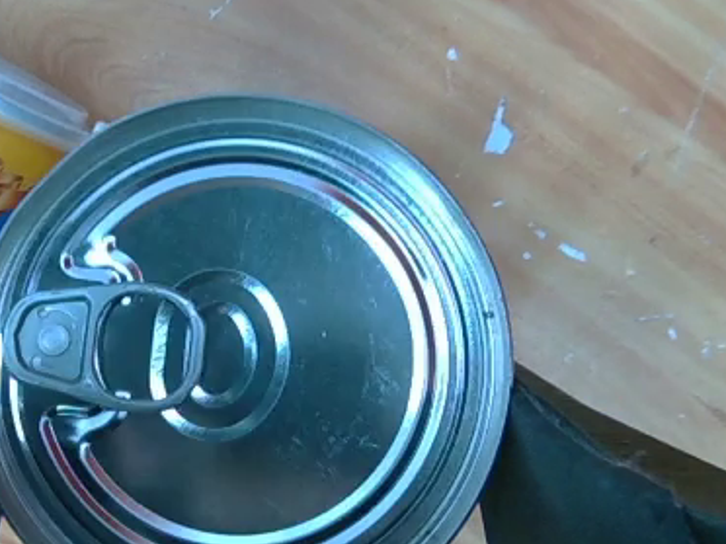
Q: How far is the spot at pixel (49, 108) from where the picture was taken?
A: 19.4 centimetres
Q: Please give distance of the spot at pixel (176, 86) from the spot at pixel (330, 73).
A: 5.0 centimetres
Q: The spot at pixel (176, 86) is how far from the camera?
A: 23.8 centimetres
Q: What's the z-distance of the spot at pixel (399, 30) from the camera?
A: 23.5 centimetres
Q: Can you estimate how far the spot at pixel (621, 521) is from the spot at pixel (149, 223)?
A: 7.8 centimetres
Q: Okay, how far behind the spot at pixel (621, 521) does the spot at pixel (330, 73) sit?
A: 15.2 centimetres
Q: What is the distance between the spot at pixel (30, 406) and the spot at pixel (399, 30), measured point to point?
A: 16.8 centimetres
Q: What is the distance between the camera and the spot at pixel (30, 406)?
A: 11.0 centimetres
